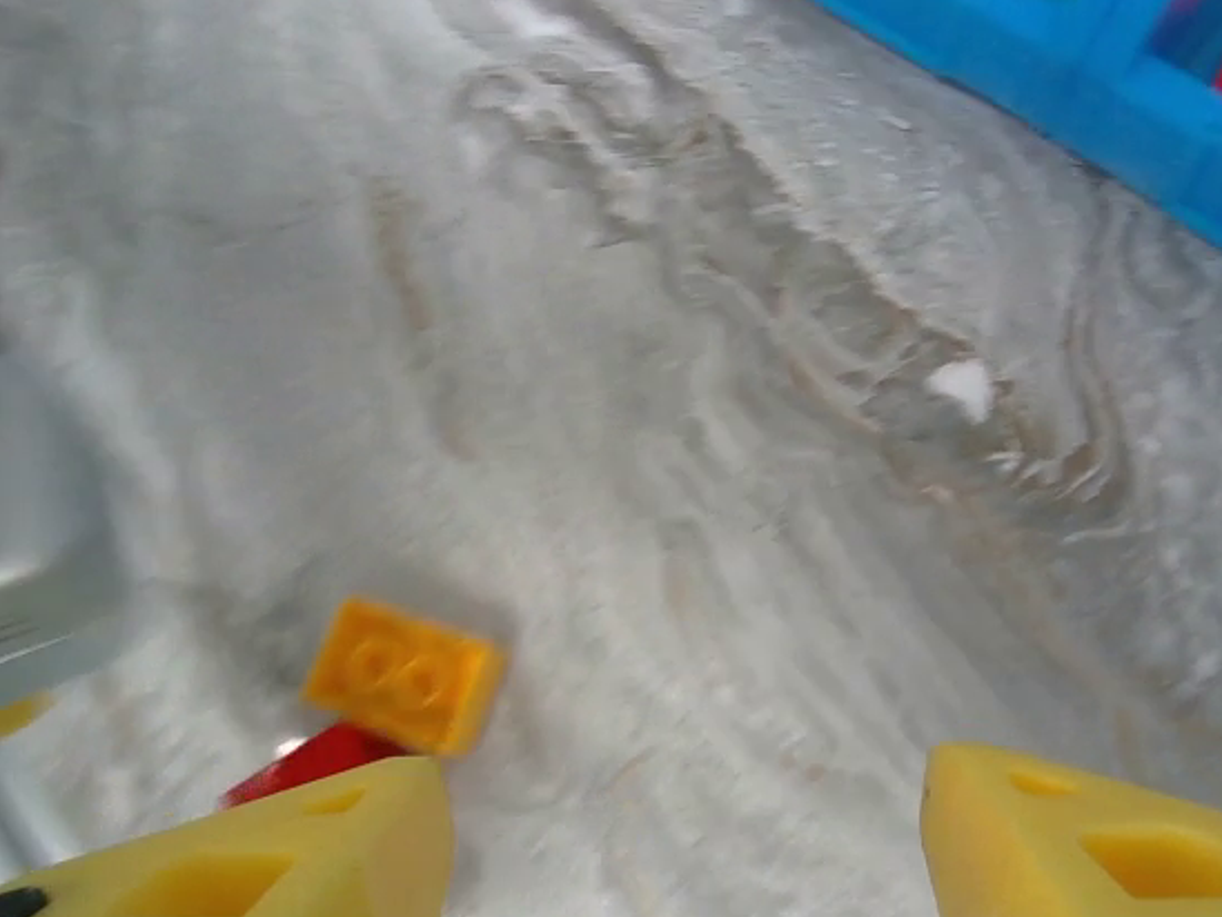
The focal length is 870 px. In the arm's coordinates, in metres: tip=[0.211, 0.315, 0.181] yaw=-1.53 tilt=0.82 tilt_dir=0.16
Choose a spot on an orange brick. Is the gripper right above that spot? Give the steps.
Orange brick: at (417, 682)
Where the gripper would land: (756, 796)
Offset right in the picture: about -0.094 m
Offset up in the picture: about 0.032 m
Picture right, in the arm's axes = (cos(yaw), sin(yaw)) = (cos(-1.53), sin(-1.53)) = (0.041, -0.999)
Picture up, in the arm's axes = (-sin(yaw), cos(yaw)) = (0.999, 0.041)
Move = offset right * picture right + offset up * picture up = -0.094 * (0.041, -0.999) + 0.032 * (0.999, 0.041) = (0.028, 0.095) m
New position = tip + move = (0.211, 0.315) + (0.028, 0.095) = (0.239, 0.410) m
Distance to move = sqrt(0.028^2 + 0.095^2) = 0.099 m
Lined up (within 0.02 m)? 0.099 >= 0.02, so no
